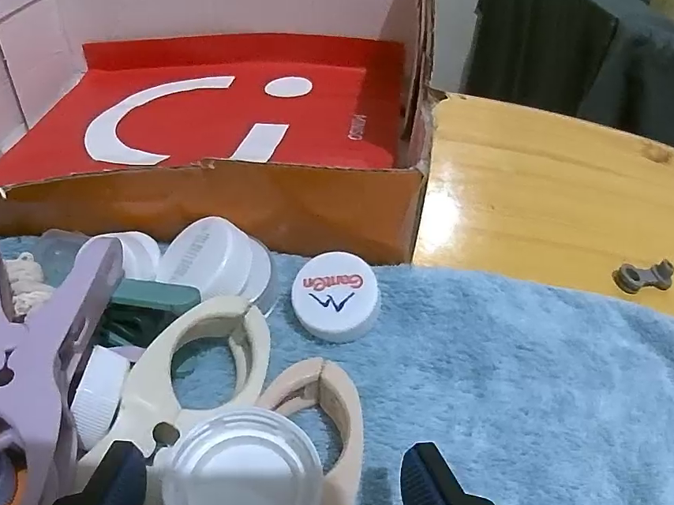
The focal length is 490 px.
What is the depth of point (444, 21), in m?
0.943
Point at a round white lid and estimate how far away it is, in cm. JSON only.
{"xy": [243, 494], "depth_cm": 11.1}
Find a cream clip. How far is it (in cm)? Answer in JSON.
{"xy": [196, 360], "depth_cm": 16.8}
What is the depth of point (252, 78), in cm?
31.6
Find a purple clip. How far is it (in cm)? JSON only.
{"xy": [6, 391], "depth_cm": 10.6}
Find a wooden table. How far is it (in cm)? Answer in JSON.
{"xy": [630, 202], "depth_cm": 22.5}
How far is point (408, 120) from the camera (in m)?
0.248
